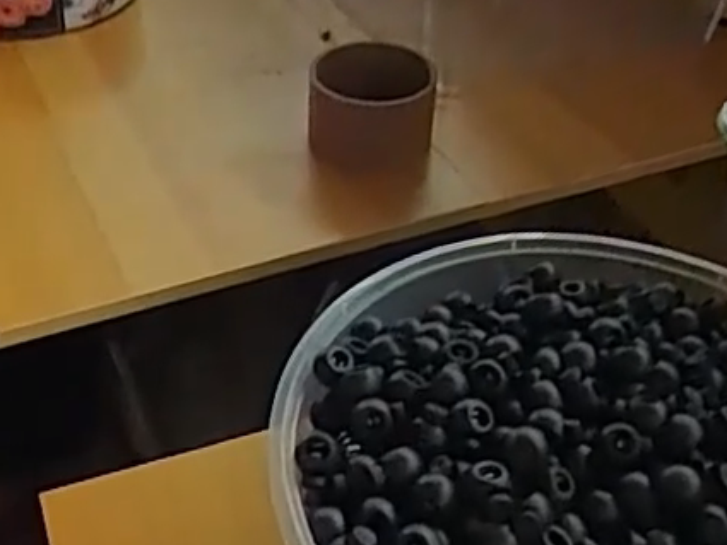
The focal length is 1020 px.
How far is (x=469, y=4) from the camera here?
87.0cm

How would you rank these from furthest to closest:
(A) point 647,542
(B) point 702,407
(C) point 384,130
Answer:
(C) point 384,130 → (B) point 702,407 → (A) point 647,542

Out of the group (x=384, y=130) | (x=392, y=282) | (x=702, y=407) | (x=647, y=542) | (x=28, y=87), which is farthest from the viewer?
(x=28, y=87)

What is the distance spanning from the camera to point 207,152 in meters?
0.715

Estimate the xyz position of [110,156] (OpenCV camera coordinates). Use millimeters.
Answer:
(-187, -86, 740)

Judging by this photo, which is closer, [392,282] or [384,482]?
[384,482]

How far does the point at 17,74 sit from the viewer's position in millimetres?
799

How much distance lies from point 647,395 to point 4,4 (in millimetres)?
607

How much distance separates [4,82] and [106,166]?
0.133 m

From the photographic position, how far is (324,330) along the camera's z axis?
1.343ft

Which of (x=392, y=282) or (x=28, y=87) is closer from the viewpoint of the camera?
(x=392, y=282)

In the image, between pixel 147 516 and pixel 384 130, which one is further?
pixel 384 130

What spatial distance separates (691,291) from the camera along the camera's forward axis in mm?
451

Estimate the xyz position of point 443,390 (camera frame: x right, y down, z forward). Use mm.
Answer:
(29, 42, 370)

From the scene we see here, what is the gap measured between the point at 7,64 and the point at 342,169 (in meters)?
0.317

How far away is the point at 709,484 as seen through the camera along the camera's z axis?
0.353 m

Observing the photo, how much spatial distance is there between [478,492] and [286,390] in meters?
0.078

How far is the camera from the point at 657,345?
40.8 centimetres

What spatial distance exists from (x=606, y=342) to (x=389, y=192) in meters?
0.317

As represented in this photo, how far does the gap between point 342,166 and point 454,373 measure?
1.087 ft

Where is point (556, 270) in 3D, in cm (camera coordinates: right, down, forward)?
(8.5, -0.1, 45.0)

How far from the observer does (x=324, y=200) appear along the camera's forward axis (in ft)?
2.273

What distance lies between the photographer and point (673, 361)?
400 millimetres
